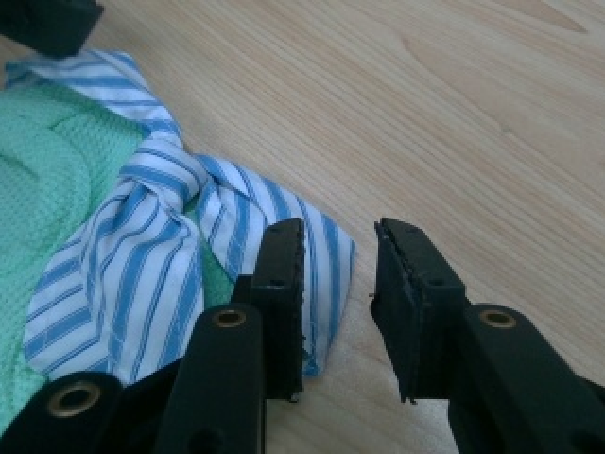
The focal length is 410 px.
What distance is there between the collar at pixel x=142, y=256 and the point at x=390, y=19? [inches] Round it. Answer in JSON.
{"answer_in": 6}
Estimate the distance from the camera to the collar at pixel x=142, y=256. [inches] Round it. Answer in JSON.
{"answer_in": 4}
From this vantage point, how far off is the point at x=390, y=19? [inches] Round it. Answer in JSON.
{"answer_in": 7}
Measure the straight-line distance from the point at x=82, y=87 to the point at x=362, y=156. [inches] Round it. Answer in JSON.
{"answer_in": 4}
What's the distance to the point at x=82, y=87 from the camera position? [inches] Round it. Answer in JSON.
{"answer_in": 5}
the depth at the point at x=163, y=182? [inches] Round it. Answer in JSON.
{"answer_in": 4}
I want to know how far the point at x=535, y=139 is from the point at x=163, y=182. [inches] Round it. Answer in JSON.
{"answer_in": 5}
distance from camera to the point at x=535, y=139? [inches] Round it. Answer in JSON.
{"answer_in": 6}
